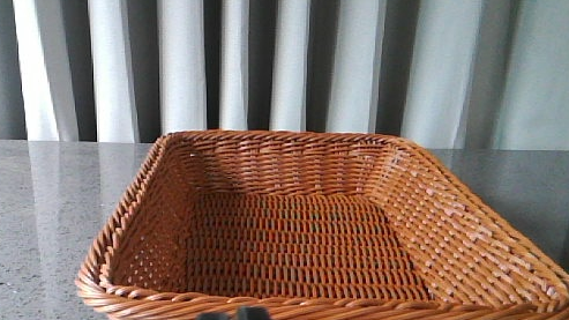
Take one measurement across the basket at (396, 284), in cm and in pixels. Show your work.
True size ≈ 24.1 cm
Edge pixels: (86, 258), (564, 272)
Apparent size = sqrt((564 - 86)^2 + (272 - 258)^2) = 478 px
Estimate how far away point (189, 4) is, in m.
0.730
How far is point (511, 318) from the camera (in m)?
0.246
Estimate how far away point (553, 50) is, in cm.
73.4
